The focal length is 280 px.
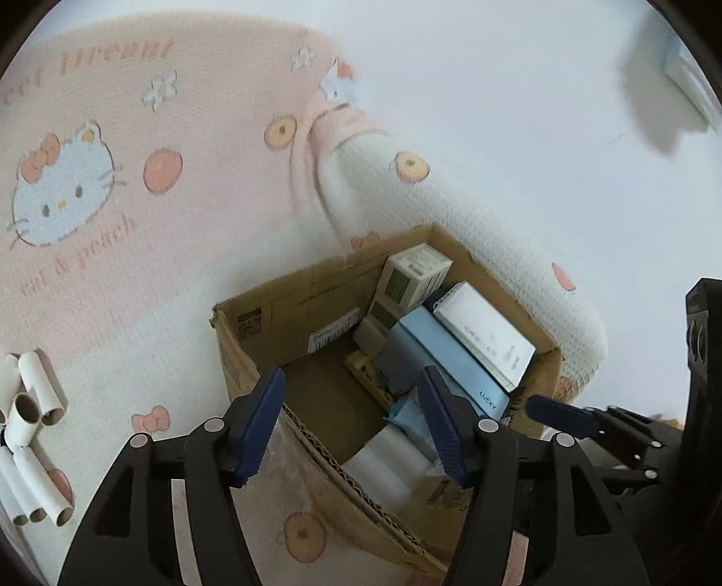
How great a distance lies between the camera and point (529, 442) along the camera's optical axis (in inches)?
2.65

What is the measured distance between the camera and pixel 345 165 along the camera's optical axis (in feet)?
1.284

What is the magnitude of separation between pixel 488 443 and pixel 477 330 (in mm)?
243

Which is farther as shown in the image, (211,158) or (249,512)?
(211,158)

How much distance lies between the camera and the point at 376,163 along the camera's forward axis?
0.372m

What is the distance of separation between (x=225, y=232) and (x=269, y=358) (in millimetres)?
217

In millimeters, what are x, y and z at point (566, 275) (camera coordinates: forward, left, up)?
(296, -280, 35)

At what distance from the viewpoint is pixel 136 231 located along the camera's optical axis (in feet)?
0.938

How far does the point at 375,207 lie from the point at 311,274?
0.205m

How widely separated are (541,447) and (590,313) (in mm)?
324

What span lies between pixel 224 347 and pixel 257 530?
22.5 cm

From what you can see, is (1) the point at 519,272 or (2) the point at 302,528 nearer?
(2) the point at 302,528

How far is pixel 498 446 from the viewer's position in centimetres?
6.4

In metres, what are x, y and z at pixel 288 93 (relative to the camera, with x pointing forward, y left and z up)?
(0.347, 0.111, 0.334)

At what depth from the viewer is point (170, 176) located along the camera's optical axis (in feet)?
0.961

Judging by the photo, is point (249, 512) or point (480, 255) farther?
point (480, 255)

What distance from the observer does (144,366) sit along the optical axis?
310mm

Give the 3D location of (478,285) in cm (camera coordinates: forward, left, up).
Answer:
(32.3, -15.1, 1.9)

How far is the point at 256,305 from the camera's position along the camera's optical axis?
20.5 centimetres

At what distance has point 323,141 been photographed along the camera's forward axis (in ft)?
1.287

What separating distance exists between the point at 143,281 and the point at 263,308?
0.817 feet
